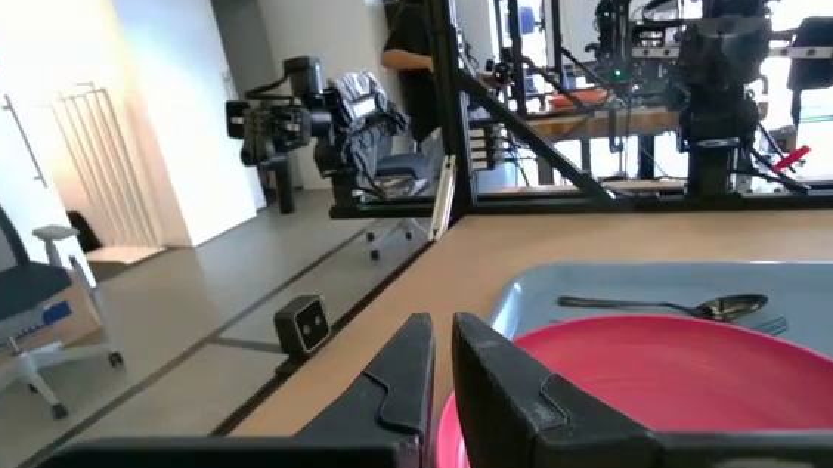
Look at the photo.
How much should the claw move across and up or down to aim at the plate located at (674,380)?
18 centimeters to the right and 14 centimeters down should do it.
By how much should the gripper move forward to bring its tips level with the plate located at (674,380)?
Estimated 19 centimeters.
